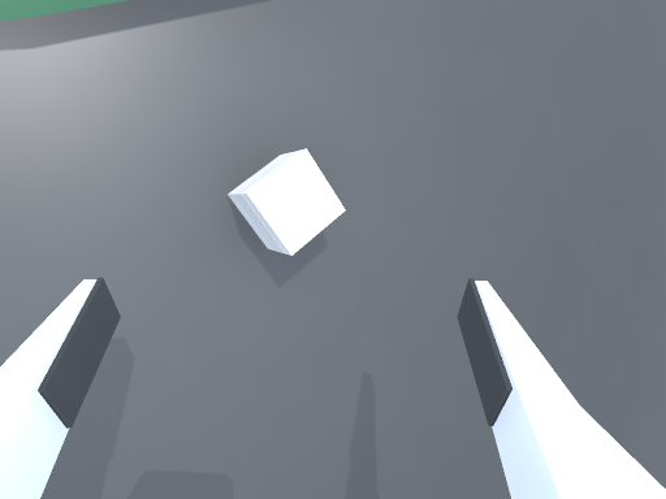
The camera depth at the block located at column 288, row 202 is 17.2 cm.
Judging by eye, the spot at pixel column 584, row 200 is 30.2 cm from the camera.
Between the spot at pixel column 316, row 367 and the spot at pixel column 532, row 250, the greater distance from the camera belongs to the spot at pixel column 532, row 250.
The spot at pixel column 154, row 293 has a depth from the camera of 18.1 cm.
From the lens, the spot at pixel column 376, row 486 is about 24.4 cm away.
The distance from the camera to the spot at pixel column 181, row 352 is 18.8 cm.
The distance between the camera and the spot at pixel column 230, row 22 comes out to 18.4 cm.
